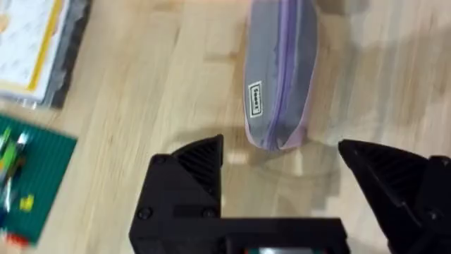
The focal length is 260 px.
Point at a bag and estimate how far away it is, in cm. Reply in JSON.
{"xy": [282, 34], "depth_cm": 26.1}
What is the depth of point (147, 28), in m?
0.37
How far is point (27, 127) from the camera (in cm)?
36.9
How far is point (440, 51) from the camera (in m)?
0.34
